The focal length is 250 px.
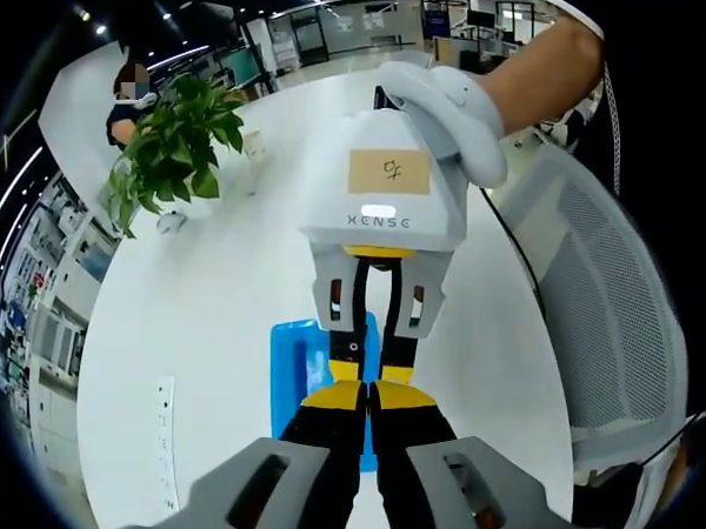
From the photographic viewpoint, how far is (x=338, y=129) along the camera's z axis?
79mm

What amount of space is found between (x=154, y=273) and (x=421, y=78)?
663 millimetres

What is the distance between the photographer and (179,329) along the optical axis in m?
0.36

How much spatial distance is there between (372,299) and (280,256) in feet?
0.58

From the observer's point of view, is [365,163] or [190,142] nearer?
[365,163]

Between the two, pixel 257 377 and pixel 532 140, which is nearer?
pixel 257 377

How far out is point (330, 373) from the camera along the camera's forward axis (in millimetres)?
280

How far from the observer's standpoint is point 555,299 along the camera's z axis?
0.921ft

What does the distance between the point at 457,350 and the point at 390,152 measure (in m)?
0.26

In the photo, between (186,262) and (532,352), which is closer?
(532,352)

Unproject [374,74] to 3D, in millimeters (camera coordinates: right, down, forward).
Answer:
(103, -1055, 1084)

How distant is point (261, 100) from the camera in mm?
1189

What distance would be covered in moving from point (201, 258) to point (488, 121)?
0.54 m

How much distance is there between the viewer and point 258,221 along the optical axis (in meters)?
0.47

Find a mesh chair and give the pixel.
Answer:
(608, 315)

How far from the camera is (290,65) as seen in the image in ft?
13.57

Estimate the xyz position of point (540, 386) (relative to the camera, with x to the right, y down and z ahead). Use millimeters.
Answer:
(224, 147, 209)

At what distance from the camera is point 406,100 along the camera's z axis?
7.6 centimetres

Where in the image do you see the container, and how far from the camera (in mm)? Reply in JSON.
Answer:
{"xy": [293, 352], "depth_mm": 297}
